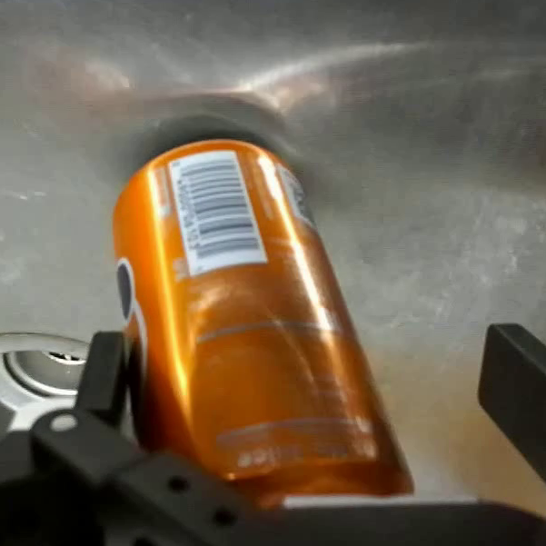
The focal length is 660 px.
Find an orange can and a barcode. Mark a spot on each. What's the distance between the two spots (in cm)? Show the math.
Orange can: pixel (255, 398), depth ≈ 12.9 cm
Barcode: pixel (214, 212), depth ≈ 15.7 cm
Difference across the image ≈ 4.0 cm
Depth difference = 15.7 - 12.9 = 2.8 cm
Distance = √(difference across the image² + depth difference²) = √(4.0² + 2.8²) = 4.9 cm
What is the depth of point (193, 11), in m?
0.165
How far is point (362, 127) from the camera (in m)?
0.184
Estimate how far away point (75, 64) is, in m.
0.177
